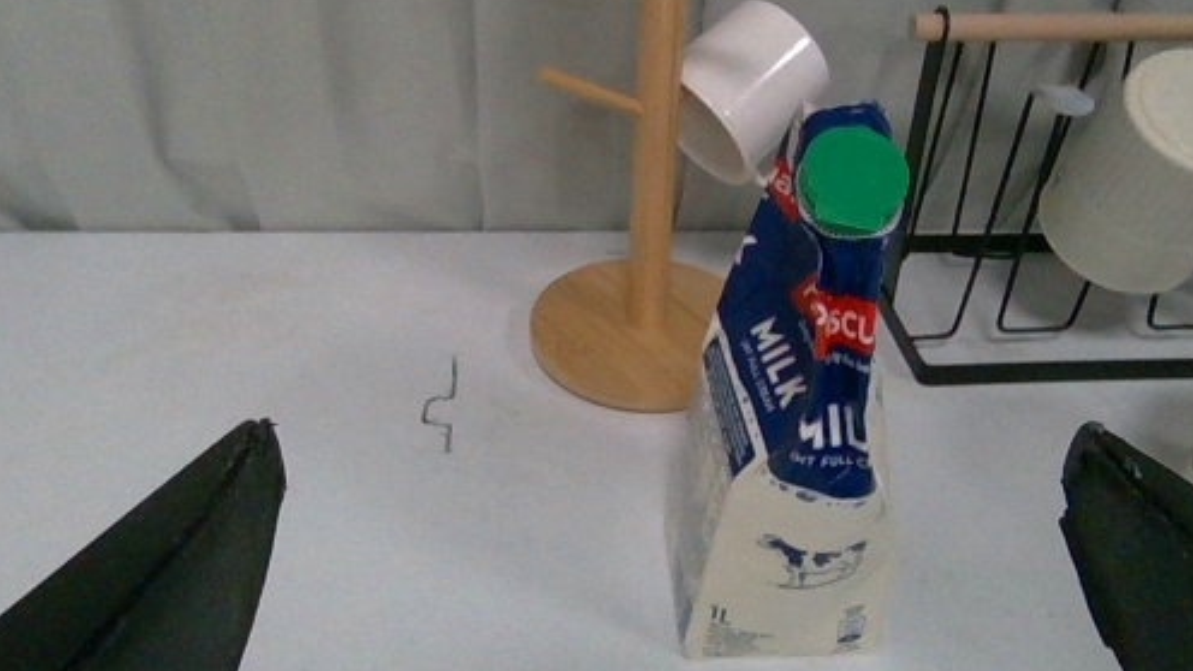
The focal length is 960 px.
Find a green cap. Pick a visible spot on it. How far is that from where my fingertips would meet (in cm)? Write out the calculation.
Where the fingertips would meet: pixel (652, 430), depth: about 10.2 cm
Green cap: pixel (852, 171), depth: about 26.6 cm
Ahead = object depth - fingertip depth = 26.6 - 10.2 = 16.4 cm
Right of the fingertips: about 7.0 cm
Down from the fingertips: about -3.7 cm
Total distance = sqrt(ahead^2 + right^2 + down^2) = sqrt(16.4^2 + 7.0^2 + (-3.7)^2) = 18.2 cm
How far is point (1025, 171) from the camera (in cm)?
58.5
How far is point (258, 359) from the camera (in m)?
0.518
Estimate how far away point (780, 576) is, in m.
0.323
